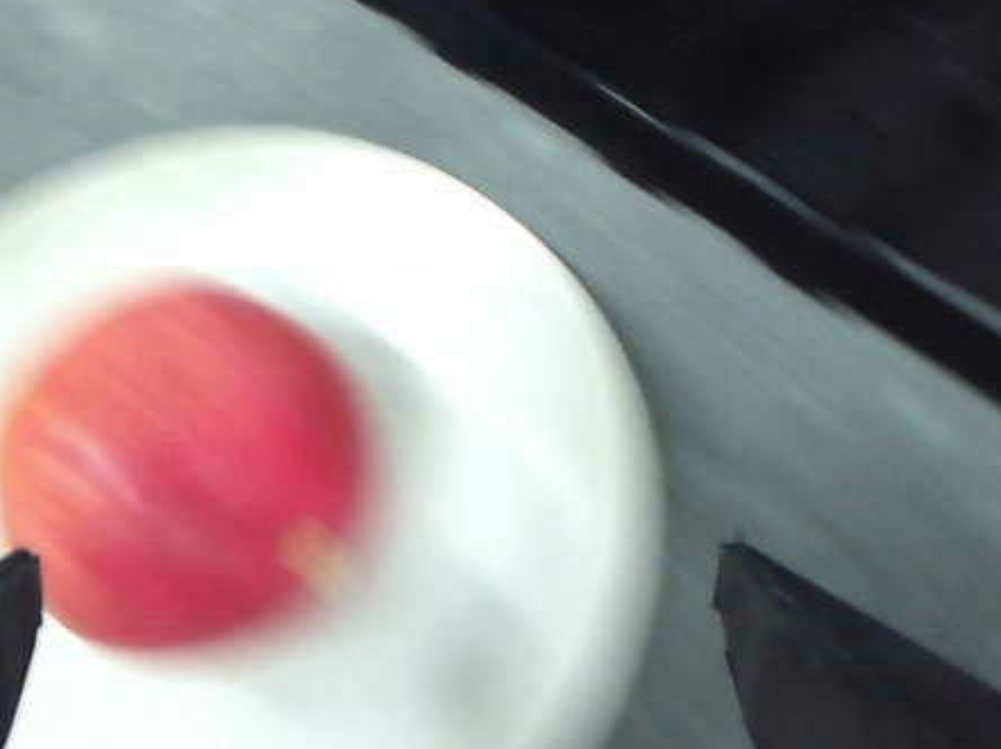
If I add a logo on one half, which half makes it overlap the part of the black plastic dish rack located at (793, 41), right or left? right
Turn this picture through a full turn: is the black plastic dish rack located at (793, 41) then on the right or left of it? right
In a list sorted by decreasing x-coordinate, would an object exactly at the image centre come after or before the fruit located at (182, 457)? before
